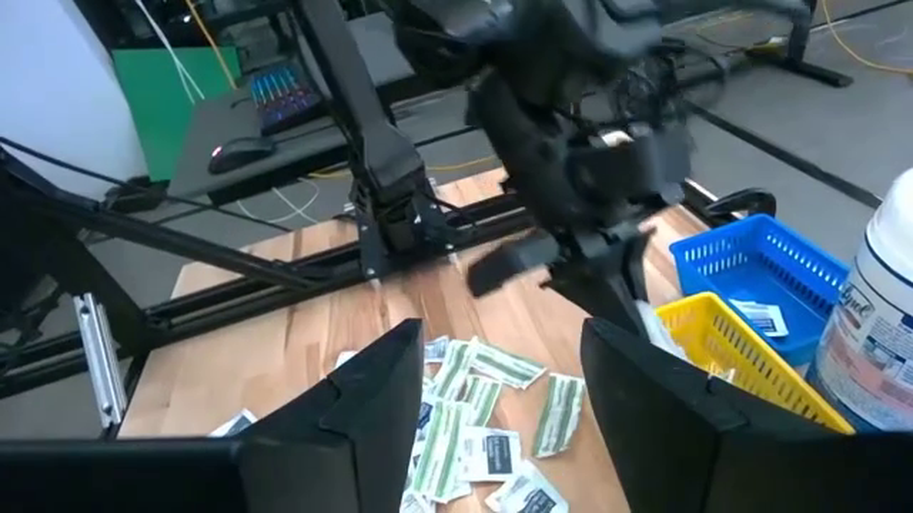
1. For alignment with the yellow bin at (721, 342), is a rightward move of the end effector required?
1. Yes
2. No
1
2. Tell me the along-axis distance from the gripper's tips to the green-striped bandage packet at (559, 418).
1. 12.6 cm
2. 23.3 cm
2
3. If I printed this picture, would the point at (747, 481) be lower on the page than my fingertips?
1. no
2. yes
2
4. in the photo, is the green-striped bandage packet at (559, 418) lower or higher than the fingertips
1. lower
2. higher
1
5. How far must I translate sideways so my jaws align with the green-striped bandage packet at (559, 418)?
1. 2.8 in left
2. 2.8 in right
2
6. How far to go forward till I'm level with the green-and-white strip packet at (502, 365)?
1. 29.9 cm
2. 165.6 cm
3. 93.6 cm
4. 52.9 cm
1
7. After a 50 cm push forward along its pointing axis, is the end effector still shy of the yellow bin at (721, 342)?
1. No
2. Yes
1
